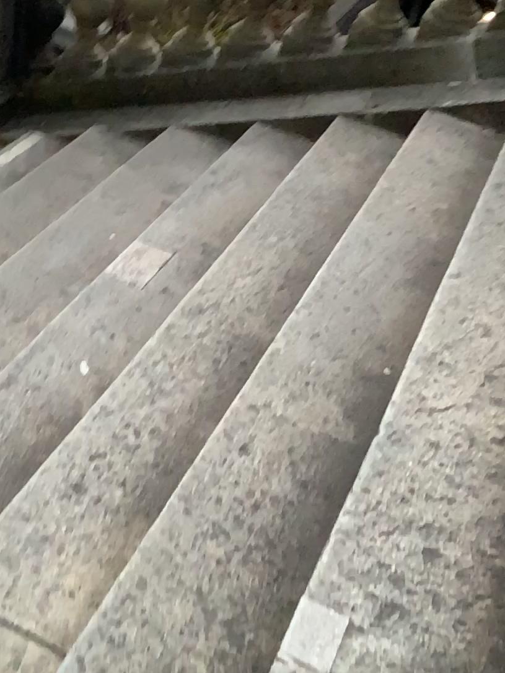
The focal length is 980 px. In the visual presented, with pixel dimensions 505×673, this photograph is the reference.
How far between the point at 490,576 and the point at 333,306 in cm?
94

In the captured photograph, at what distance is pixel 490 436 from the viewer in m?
2.08

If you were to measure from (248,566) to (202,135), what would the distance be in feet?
8.21

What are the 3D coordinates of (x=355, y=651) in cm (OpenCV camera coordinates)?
(16, 49, 162)

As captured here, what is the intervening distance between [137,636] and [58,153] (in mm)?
2742

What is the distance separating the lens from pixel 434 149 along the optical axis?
3388 mm

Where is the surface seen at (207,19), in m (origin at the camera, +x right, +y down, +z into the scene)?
(-0.19, -1.34, 4.05)

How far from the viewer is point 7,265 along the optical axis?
3.20 m

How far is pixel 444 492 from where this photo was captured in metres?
1.94

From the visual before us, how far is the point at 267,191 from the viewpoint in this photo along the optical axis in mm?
3381

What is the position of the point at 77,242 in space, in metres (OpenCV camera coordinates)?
(-0.59, -0.32, 3.30)

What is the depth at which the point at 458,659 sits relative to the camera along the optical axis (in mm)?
1651

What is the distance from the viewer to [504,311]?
245 cm

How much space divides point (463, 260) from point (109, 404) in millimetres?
988

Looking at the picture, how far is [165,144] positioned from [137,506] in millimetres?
2182

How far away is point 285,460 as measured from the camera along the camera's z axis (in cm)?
211

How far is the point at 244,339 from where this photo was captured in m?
2.61
